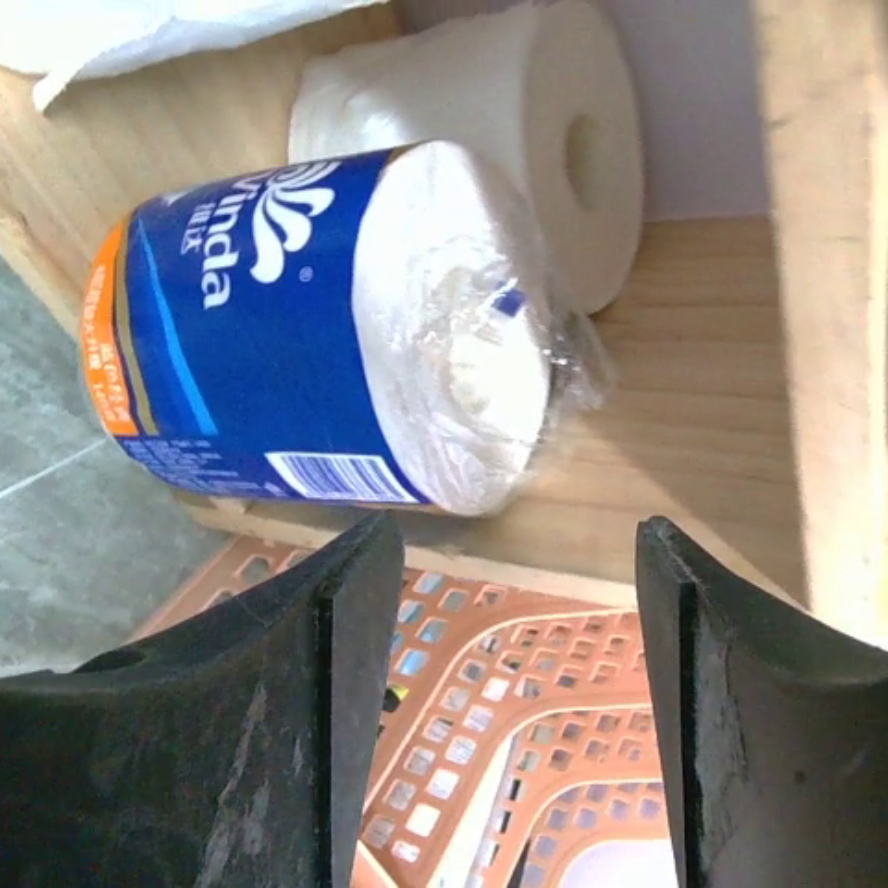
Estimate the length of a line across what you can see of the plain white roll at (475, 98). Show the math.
Physical size ≈ 12.4 cm
Endpoints: (369, 44), (643, 186)
Size in pixels = √((643 - 369)² + (186 - 44)²) = 309 px
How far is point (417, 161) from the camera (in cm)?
18.1
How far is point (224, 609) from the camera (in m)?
0.091
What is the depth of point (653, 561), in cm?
12.8
